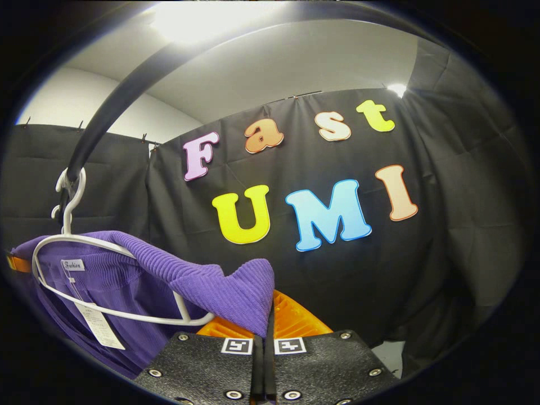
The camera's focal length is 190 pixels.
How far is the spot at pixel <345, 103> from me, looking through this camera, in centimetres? 86.3 cm
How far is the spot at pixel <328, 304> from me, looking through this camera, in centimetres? 66.5 cm
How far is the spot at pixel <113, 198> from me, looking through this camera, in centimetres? 88.4 cm
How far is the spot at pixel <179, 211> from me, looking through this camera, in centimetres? 103.9 cm
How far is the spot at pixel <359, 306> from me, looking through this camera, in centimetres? 61.9 cm
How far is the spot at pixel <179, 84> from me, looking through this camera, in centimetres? 169.6 cm
